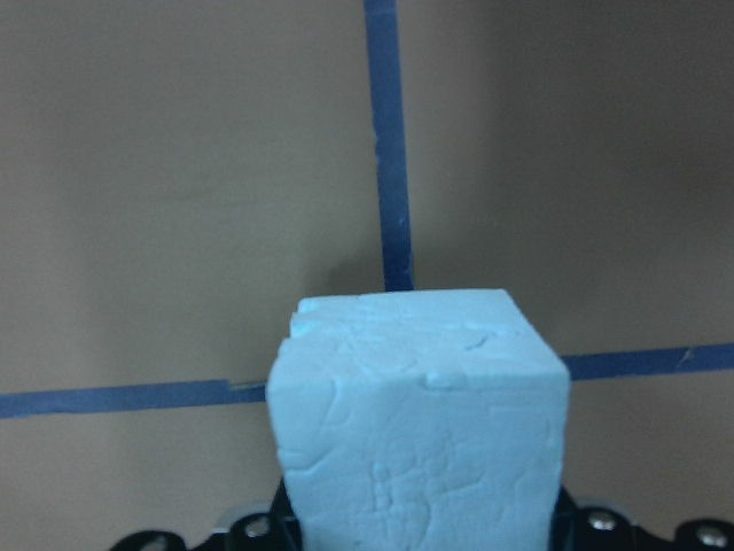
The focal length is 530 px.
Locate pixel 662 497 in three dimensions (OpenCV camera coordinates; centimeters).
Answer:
(11.3, 8.5, 20.4)

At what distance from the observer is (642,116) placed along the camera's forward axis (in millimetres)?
170

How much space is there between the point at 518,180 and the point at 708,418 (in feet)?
0.377

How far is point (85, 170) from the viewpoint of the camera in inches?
6.91

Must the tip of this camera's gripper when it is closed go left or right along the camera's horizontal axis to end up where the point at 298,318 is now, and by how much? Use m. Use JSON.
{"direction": "left", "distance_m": 0.031}

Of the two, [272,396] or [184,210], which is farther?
[184,210]

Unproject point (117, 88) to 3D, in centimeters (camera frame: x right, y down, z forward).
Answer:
(-8.0, -6.0, 16.9)

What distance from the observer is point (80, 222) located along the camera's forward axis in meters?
0.180

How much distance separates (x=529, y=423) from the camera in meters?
0.110

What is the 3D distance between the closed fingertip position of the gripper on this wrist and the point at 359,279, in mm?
64

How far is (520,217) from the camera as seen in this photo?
0.179 meters

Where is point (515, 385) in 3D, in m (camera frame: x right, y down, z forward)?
(0.029, 0.022, 0.107)

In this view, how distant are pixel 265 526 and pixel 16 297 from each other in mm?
135

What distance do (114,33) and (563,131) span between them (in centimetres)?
14.5

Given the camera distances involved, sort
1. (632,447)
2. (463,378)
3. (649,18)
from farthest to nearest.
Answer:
(632,447) → (649,18) → (463,378)

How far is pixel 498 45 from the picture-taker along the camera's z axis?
6.51 inches

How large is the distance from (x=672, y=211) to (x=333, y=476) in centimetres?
14.2

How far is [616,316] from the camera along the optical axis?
18.7 cm

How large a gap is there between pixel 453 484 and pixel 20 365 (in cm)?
16.5

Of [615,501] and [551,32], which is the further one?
[615,501]

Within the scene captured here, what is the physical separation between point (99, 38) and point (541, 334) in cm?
17.5

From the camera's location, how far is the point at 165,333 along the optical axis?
18.9 centimetres

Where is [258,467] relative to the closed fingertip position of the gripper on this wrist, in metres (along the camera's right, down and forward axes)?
(-0.055, 0.015, 0.042)

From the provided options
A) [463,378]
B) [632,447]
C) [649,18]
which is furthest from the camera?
[632,447]

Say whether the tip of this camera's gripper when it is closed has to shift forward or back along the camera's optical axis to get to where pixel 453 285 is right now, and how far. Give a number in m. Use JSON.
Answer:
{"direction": "forward", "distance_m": 0.024}

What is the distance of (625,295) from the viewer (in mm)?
185

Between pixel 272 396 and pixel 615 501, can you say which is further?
pixel 615 501
